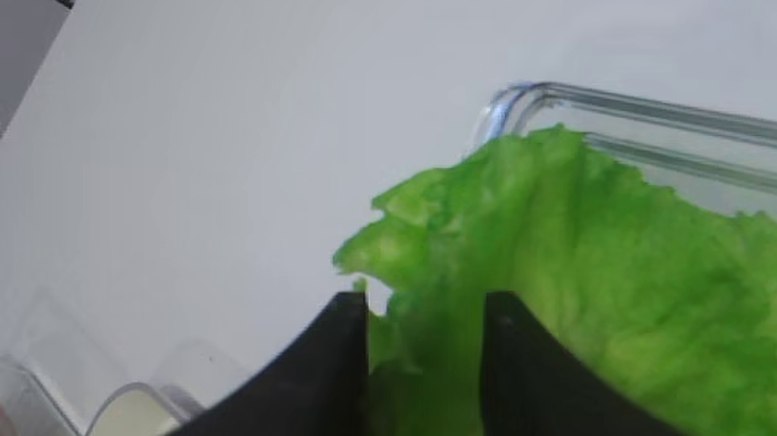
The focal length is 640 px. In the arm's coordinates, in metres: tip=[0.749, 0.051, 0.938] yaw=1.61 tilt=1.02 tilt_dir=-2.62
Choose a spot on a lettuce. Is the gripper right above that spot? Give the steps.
Lettuce: at (621, 308)
Spot straight below the gripper: (424, 339)
Offset right in the picture ≈ 0.023 m
Offset up in the picture ≈ 0.012 m
Picture right, in the arm's axes = (cos(yaw), sin(yaw)) = (cos(1.61), sin(1.61)) = (-0.039, 0.999)
Picture up, in the arm's axes = (-sin(yaw), cos(yaw)) = (-0.999, -0.039)
Move = offset right × picture right + offset up × picture up = 0.023 × (-0.039, 0.999) + 0.012 × (-0.999, -0.039) = (-0.013, 0.023) m
Target = tip + move = (0.749, 0.051) + (-0.013, 0.023) = (0.736, 0.074) m
Distance to move = √((-0.013)² + 0.023²) = 0.026 m
Lined up (within 0.02 m)? 0.026 ≥ 0.02, so no
